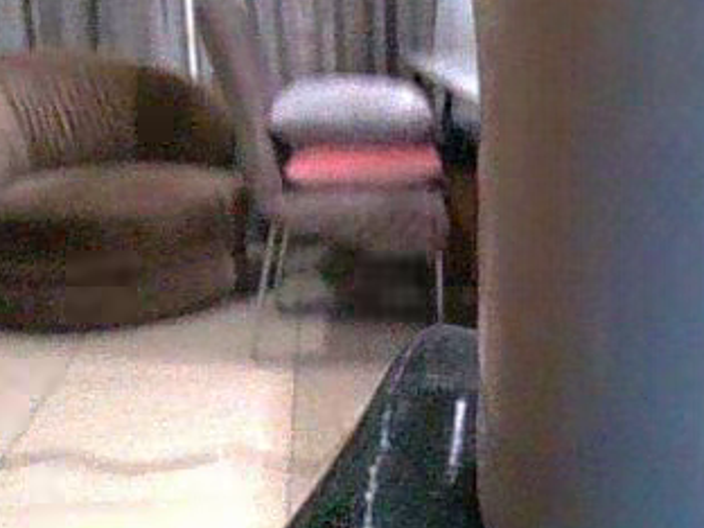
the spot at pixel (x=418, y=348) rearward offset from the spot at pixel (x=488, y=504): 2.2 cm
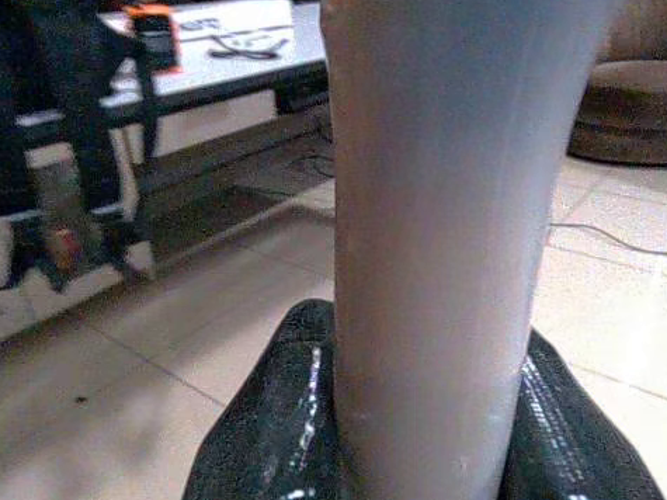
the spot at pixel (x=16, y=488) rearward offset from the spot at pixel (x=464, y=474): 87.3 cm
